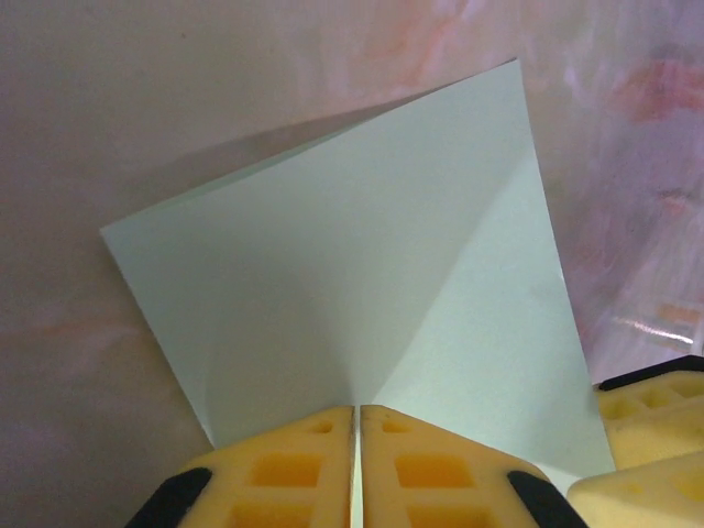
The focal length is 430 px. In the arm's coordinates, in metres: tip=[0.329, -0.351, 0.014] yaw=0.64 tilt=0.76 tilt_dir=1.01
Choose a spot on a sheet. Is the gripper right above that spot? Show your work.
Sheet: pixel (363, 276)
Going straight down, the gripper lands at: (357, 398)
Error right in the picture ≈ 0.000 m
Error up in the picture ≈ 0.029 m
Picture right, in the arm's axes = (cos(yaw), sin(yaw)) = (cos(0.64), sin(0.64)) = (0.802, 0.597)
Picture up, in the arm's axes = (-sin(yaw), cos(yaw)) = (-0.597, 0.802)
Move = error right × picture right + error up × picture up = 0.000 × (0.802, 0.597) + 0.029 × (-0.597, 0.802) = (-0.017, 0.023) m
Goal = tip + move = (0.329, -0.351) + (-0.017, 0.023) = (0.312, -0.328) m
Distance to move = √((-0.017)² + 0.023²) = 0.029 m
Lined up (within 0.02 m)? 0.029 ≥ 0.02, so no
